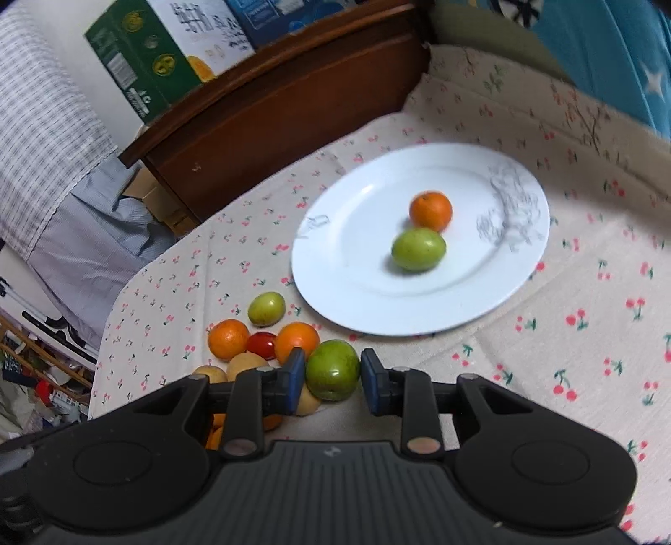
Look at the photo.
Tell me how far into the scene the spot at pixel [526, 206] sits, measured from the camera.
7.4 inches
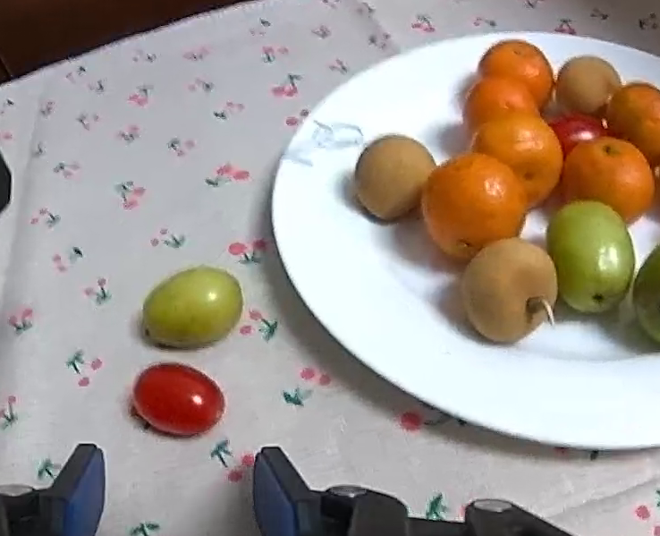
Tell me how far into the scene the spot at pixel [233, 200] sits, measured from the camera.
10.1 inches
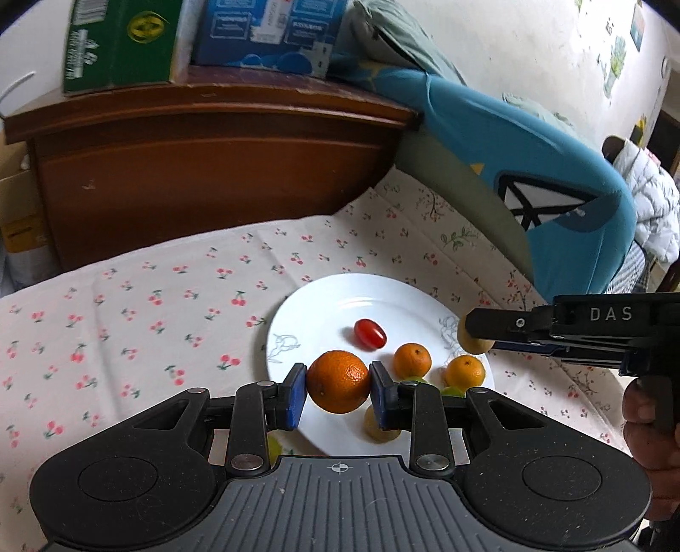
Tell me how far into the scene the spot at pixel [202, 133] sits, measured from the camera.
10.7 inches
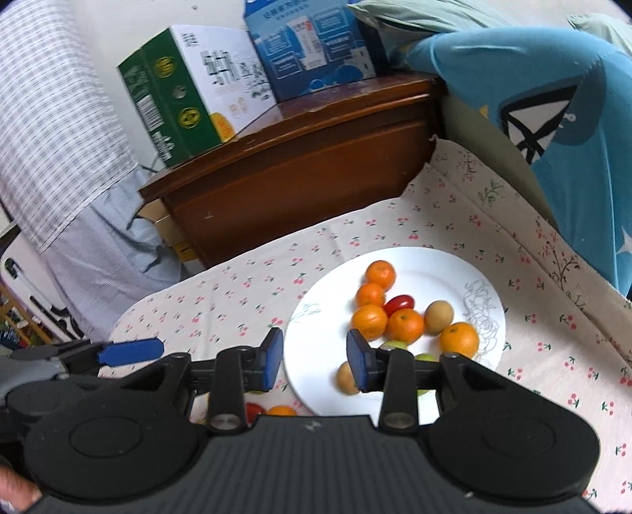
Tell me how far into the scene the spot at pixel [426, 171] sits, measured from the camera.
15.1 inches
